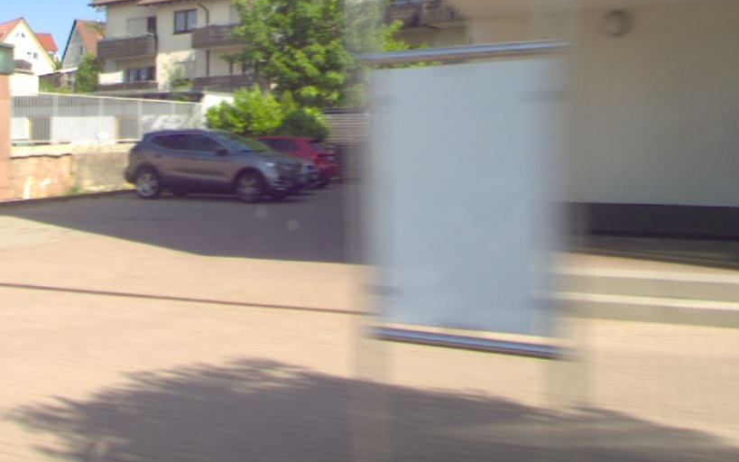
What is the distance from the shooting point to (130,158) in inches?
800

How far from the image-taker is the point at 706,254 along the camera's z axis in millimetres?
9037

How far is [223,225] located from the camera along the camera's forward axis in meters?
14.7

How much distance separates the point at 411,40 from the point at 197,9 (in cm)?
1316

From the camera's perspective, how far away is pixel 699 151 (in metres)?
10.2

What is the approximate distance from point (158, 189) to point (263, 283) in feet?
39.9

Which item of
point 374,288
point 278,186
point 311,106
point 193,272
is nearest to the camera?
point 374,288

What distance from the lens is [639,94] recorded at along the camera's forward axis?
10.2 meters

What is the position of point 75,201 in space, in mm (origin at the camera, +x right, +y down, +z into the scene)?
(-6580, -596, 19143)

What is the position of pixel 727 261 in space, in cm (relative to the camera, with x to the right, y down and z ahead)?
(310, 22, 847)

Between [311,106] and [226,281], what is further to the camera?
[311,106]

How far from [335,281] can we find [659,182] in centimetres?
387

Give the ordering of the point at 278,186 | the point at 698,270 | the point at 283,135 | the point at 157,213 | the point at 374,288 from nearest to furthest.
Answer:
the point at 698,270
the point at 374,288
the point at 157,213
the point at 278,186
the point at 283,135

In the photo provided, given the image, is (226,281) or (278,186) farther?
(278,186)

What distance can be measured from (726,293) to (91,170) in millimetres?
17384

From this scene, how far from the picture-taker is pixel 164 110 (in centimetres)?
2817

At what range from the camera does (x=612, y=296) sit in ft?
24.4

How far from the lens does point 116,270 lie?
9336 millimetres

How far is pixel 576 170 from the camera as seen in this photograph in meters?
2.65

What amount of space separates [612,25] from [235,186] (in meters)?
11.1

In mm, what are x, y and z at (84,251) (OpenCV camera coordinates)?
(-3582, 261, 10827)

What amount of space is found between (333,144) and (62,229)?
15.7m

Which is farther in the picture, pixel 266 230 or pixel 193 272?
pixel 266 230
